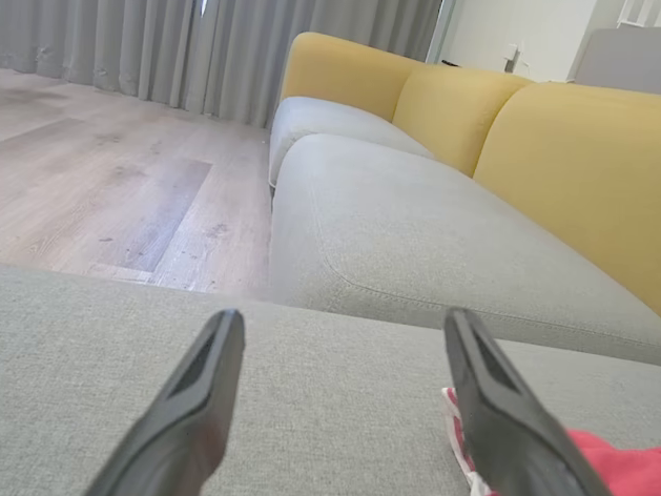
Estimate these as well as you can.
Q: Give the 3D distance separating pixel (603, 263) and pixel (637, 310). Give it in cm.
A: 25.9 cm
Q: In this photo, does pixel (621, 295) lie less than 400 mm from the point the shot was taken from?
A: No
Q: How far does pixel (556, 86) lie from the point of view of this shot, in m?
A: 1.448 m
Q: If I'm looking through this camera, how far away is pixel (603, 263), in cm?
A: 97.8 cm
